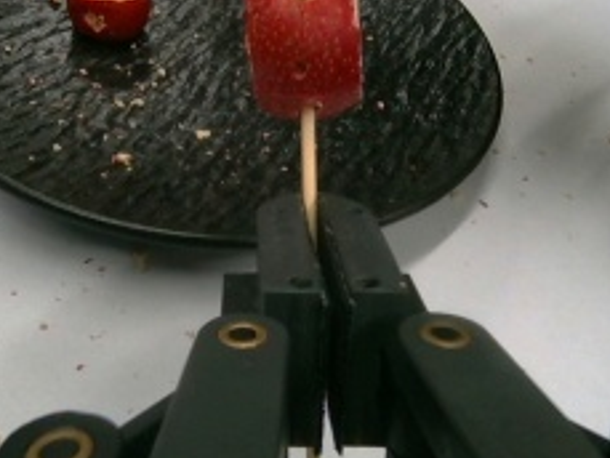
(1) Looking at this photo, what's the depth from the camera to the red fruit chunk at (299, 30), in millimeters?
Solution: About 83mm.
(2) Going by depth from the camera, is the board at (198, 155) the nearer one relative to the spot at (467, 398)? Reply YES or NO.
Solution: NO.
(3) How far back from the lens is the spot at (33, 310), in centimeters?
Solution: 14.2cm from the camera.
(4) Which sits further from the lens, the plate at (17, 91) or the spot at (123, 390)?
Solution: I think the plate at (17, 91).
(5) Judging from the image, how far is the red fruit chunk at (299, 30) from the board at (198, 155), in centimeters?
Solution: It's about 9.5cm.
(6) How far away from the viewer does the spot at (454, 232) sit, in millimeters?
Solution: 191mm from the camera.
